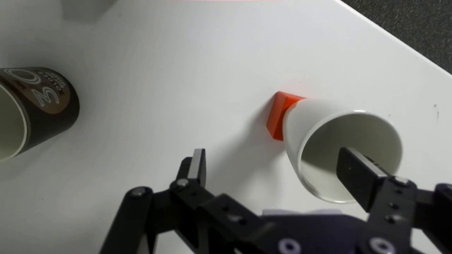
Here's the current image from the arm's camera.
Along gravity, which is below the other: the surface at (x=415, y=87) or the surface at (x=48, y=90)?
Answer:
The surface at (x=415, y=87)
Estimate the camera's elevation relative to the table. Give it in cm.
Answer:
~30.7 centimetres
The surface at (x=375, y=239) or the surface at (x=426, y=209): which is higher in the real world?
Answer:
The surface at (x=375, y=239)
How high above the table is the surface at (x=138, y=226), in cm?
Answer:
~23.5 centimetres
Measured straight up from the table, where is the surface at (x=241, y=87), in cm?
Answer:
~0.0 centimetres
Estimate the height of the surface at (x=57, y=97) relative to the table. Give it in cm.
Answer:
~3.8 centimetres
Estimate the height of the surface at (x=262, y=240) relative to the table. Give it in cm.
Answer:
~24.7 centimetres
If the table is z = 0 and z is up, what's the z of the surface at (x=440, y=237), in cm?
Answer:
~21.7 centimetres
